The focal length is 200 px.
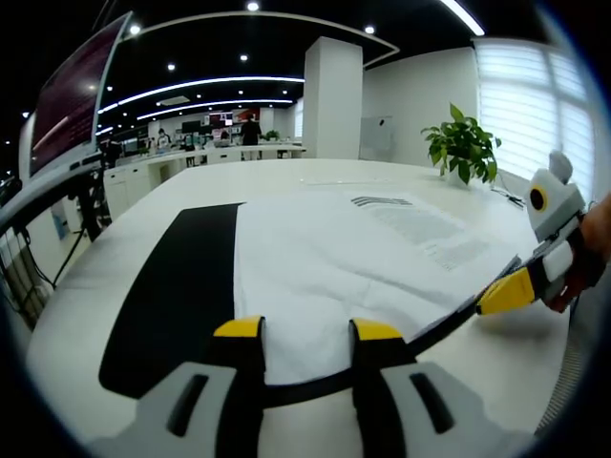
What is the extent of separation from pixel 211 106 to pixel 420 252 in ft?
24.039

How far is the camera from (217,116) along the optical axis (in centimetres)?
401.7

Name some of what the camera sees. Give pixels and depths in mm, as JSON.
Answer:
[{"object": "blank sheet", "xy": [315, 258], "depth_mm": 188}]

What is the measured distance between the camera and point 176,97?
3825 millimetres

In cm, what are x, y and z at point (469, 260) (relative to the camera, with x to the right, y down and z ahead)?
(17.9, 3.6, 16.8)

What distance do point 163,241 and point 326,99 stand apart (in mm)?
2889

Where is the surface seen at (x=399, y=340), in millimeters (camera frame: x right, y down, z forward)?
(49, 60, 87)

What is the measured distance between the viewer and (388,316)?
0.120 metres

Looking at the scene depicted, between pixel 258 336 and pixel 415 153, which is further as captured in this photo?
pixel 415 153

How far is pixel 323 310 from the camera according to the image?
5.09 inches

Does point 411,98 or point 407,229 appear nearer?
point 407,229

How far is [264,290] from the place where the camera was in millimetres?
148

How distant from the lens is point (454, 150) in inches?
24.84

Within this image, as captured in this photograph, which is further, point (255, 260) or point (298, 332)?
point (255, 260)

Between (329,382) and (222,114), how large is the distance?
5.372 m

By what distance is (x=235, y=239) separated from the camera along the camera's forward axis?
0.727 feet

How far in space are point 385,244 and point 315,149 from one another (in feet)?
8.978

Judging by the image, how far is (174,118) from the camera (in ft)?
16.031
